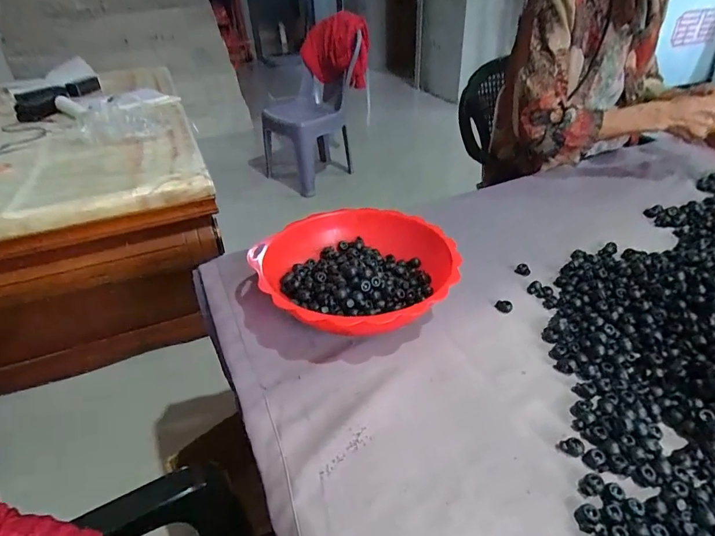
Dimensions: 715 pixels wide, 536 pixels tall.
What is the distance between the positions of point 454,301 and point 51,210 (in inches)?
36.10

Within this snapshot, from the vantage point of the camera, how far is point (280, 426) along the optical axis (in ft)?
1.403

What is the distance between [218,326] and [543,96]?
724mm

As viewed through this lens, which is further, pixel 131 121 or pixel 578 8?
pixel 131 121

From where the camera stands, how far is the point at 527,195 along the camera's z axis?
0.880 m

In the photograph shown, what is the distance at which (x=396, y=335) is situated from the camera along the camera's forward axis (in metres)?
0.524

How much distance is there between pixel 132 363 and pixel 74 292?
11.21 inches

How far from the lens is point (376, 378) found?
1.555ft

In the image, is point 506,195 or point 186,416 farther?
point 186,416

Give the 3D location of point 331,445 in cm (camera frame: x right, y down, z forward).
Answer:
(-2.4, 16.3, 40.6)

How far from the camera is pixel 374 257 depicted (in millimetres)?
601

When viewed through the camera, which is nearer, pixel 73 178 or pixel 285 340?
pixel 285 340

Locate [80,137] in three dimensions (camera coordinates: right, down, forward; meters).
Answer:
(-0.805, -0.380, 1.285)

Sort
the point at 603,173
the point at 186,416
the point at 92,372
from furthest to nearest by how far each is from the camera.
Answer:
the point at 92,372 > the point at 186,416 > the point at 603,173

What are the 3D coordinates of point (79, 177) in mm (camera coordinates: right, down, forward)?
(-722, -234, 1150)

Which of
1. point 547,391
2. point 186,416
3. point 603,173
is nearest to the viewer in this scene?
point 547,391

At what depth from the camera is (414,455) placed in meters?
0.402

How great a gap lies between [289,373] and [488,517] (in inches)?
9.21

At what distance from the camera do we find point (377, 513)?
0.361 m

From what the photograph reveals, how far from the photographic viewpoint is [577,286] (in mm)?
575

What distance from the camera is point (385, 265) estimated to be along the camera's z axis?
582 mm

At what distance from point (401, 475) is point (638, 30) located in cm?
102.0
